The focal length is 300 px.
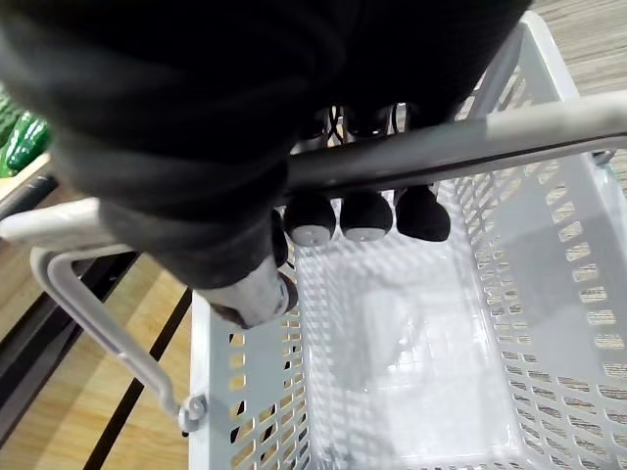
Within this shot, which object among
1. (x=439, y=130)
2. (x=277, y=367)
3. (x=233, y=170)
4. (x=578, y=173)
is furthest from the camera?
(x=277, y=367)

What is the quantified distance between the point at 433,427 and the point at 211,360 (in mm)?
242

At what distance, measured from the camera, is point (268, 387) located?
24.4 centimetres

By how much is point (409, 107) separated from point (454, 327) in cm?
29.3

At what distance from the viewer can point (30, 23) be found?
3.5 centimetres

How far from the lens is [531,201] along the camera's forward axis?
0.687ft

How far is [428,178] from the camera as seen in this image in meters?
0.084

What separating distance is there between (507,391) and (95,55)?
0.373 meters

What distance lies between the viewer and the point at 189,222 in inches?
2.18

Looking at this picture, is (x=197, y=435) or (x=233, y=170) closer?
(x=233, y=170)

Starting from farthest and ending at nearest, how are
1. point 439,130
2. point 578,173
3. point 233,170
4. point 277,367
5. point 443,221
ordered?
1. point 277,367
2. point 578,173
3. point 443,221
4. point 439,130
5. point 233,170

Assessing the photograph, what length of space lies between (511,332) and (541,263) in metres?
0.092

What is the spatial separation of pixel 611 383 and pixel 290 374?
23.4cm

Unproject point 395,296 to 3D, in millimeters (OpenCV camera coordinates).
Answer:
(101, 57, 334)

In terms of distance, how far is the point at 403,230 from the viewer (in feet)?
0.372

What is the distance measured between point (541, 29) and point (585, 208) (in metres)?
0.113

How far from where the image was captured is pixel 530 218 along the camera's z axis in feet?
0.705

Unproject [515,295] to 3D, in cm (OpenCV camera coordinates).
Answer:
(18.0, 4.2, 25.3)

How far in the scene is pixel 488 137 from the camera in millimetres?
74

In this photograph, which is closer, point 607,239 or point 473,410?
point 607,239

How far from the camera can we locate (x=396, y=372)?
12.31 inches

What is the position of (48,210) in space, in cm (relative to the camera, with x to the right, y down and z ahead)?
(-7.8, -1.1, 8.9)

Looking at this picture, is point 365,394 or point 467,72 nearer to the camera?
point 467,72
